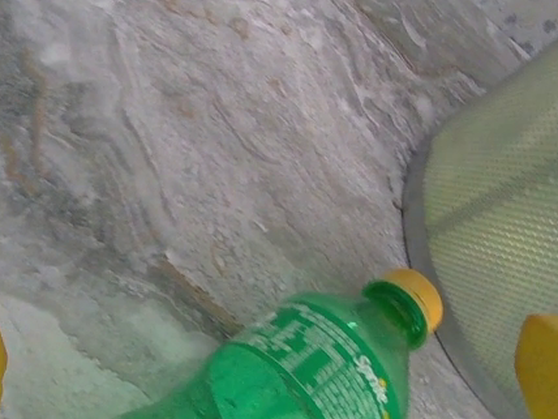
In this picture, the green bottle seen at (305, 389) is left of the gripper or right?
Right

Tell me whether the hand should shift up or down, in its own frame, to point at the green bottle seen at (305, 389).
Down

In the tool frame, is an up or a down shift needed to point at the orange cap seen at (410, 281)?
Down

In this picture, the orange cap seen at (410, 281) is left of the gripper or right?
Right

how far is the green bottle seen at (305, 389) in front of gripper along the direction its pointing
0.039 metres

